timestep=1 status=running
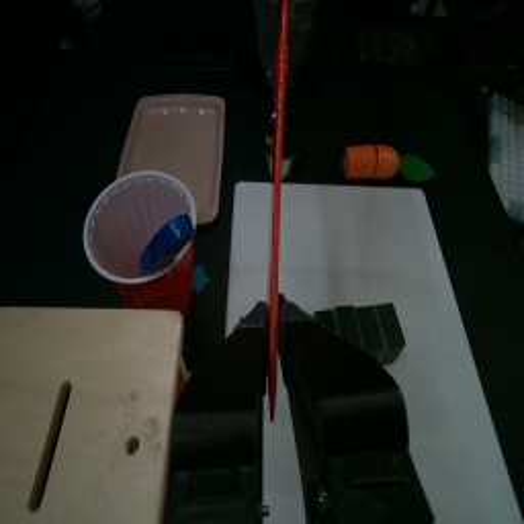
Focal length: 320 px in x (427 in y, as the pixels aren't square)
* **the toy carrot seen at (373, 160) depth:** 45.7 cm
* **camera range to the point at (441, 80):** 61.5 cm
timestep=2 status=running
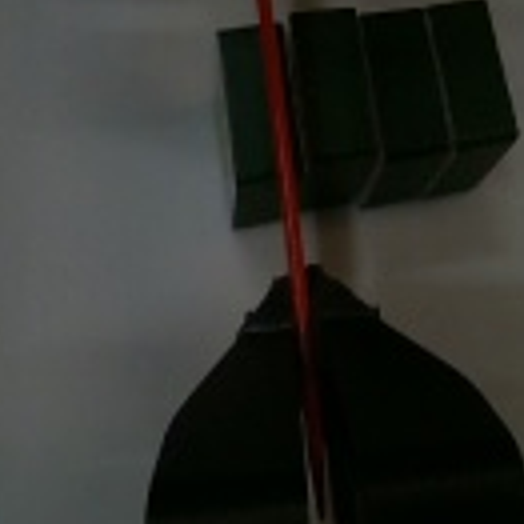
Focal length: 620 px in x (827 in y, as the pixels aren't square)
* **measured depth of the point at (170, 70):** 19.6 cm
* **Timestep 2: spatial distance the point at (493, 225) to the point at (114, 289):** 11.8 cm
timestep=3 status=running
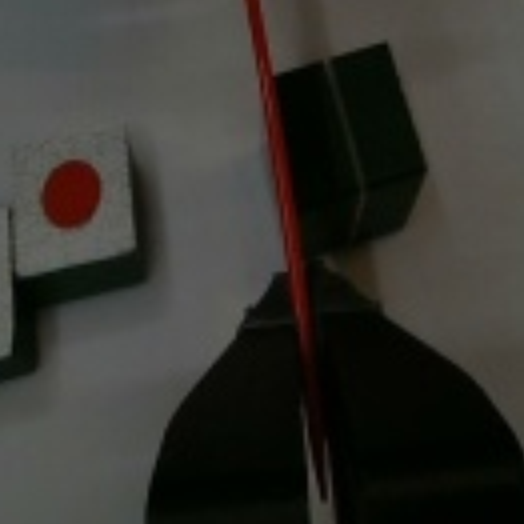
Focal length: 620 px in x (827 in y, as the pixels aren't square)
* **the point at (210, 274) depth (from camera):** 18.6 cm
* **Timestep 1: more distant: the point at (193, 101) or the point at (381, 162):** The point at (193, 101)
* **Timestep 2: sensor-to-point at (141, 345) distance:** 18.1 cm
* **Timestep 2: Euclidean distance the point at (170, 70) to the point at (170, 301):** 5.6 cm
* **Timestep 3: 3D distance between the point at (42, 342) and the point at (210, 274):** 5.0 cm
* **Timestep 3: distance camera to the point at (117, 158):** 17.4 cm
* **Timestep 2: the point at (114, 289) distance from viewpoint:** 18.3 cm
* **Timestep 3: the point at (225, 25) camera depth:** 20.7 cm
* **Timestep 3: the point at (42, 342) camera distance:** 18.2 cm
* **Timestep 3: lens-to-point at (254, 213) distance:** 19.0 cm
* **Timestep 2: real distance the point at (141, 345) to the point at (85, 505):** 3.5 cm
